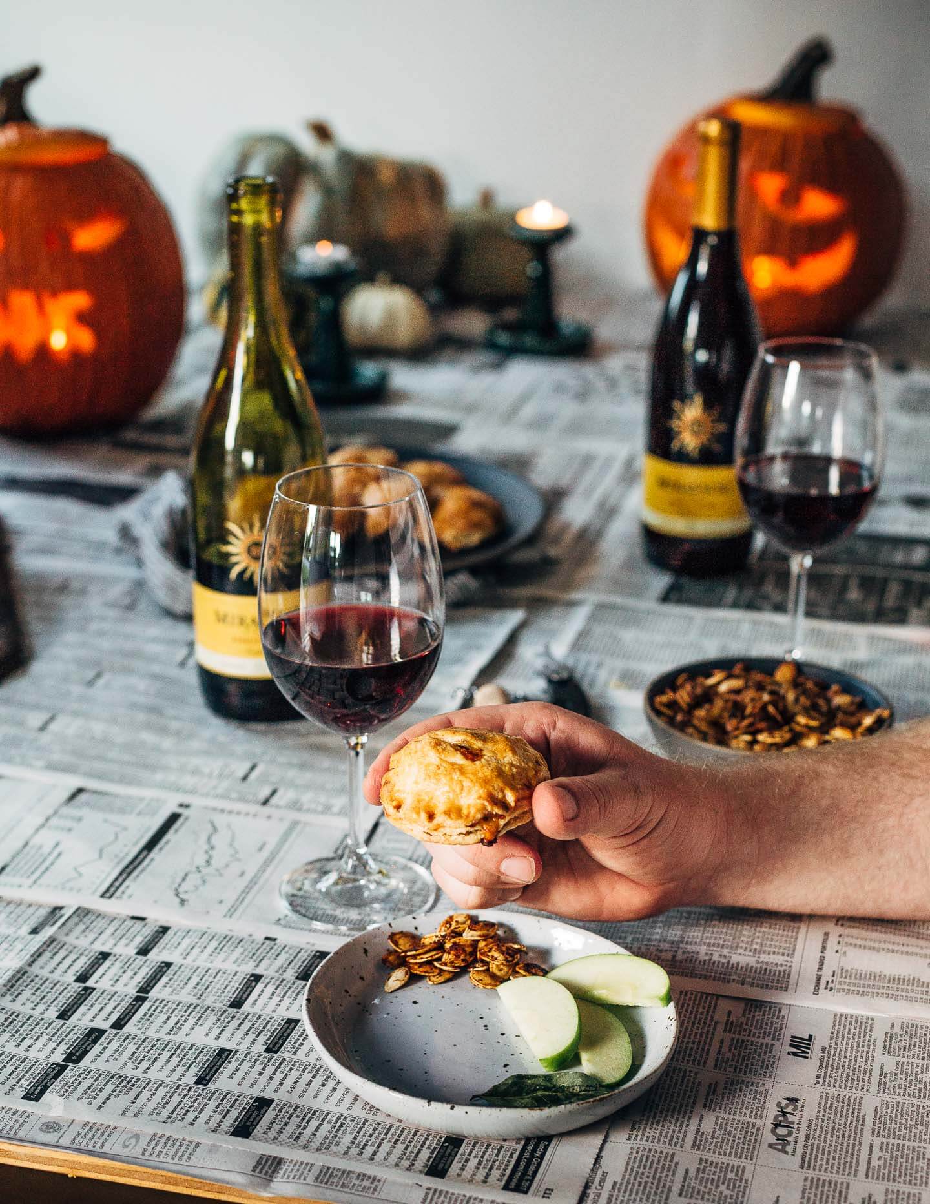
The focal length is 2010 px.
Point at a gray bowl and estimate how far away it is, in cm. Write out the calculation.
Position in the image: (763, 663)
Opposite edges: (648, 719), (886, 695)
Span in the image = sqrt((886 - 648)^2 + (719 - 695)^2) = 239 px
Actual span: about 12.4 cm
Depth = focal length * actual span / span in the image = 2010 * 12.4 / 239 = 104.3 cm
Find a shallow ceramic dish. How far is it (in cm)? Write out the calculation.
Position in the image: (458, 1035)
Opposite edges: (303, 1017), (668, 1060)
Span in the image = sqrt((668 - 303)^2 + (1060 - 1017)^2) = 368 px
Actual span: about 15.6 cm
Depth = focal length * actual span / span in the image = 2010 * 15.6 / 368 = 85.2 cm
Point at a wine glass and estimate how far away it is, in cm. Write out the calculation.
Position in the image: (352, 653)
Opposite edges: (349, 465), (356, 931)
Span in the image = sqrt((356 - 349)^2 + (931 - 465)^2) = 466 px
Actual span: about 21.3 cm
Depth = focal length * actual span / span in the image = 2010 * 21.3 / 466 = 91.9 cm
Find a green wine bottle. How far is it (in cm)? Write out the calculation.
Position in the image: (245, 460)
Opposite edges: (230, 716), (263, 181)
Span in the image = sqrt((263 - 230)^2 + (716 - 181)^2) = 536 px
Actual span: about 29.9 cm
Depth = focal length * actual span / span in the image = 2010 * 29.9 / 536 = 112.1 cm
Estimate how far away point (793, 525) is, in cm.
113.6
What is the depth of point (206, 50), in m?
2.142
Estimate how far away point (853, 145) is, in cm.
181.3
